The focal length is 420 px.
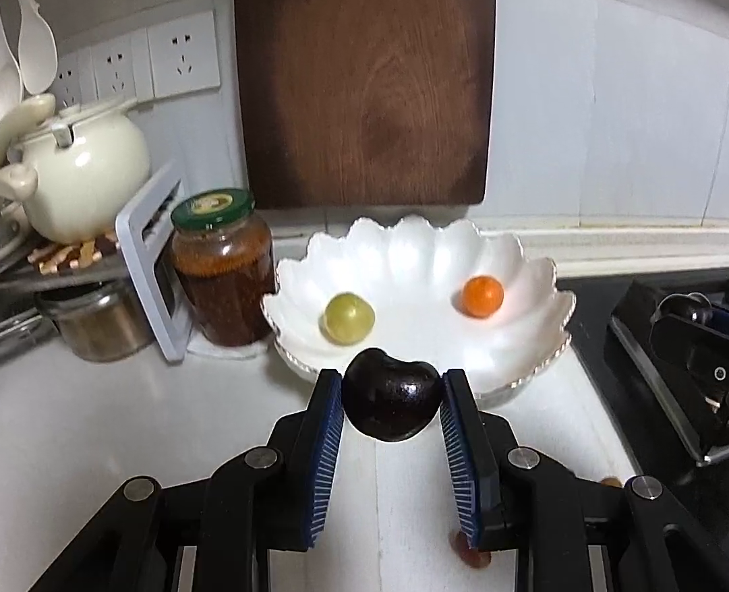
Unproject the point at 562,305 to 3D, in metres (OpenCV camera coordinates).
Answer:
(0.180, 0.010, 0.350)

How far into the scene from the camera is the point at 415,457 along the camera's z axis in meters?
0.307

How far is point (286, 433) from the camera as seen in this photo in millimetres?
94

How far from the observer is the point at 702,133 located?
1.372 ft

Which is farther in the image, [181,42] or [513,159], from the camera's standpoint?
[513,159]

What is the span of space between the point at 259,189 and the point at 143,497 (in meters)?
0.423

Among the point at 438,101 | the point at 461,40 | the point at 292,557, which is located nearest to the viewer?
the point at 292,557

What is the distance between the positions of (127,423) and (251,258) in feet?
0.664

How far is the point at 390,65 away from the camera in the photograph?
37.3cm

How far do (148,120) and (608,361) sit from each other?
584mm

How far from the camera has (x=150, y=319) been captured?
347 millimetres

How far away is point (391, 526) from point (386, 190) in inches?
13.32

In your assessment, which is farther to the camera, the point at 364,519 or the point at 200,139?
the point at 200,139

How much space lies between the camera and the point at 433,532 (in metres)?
0.252

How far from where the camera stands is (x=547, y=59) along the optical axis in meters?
0.386

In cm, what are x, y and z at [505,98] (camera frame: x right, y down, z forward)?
(16.0, -22.5, 41.7)

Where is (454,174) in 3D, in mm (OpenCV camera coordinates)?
(99, -134, 438)

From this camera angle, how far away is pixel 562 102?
1.360 feet

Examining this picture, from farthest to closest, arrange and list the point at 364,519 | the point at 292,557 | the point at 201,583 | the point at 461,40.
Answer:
the point at 461,40 → the point at 364,519 → the point at 292,557 → the point at 201,583

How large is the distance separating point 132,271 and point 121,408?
0.468 feet

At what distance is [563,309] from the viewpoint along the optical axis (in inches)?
13.53

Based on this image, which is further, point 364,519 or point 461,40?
point 461,40

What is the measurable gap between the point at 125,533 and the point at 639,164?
61.8 centimetres
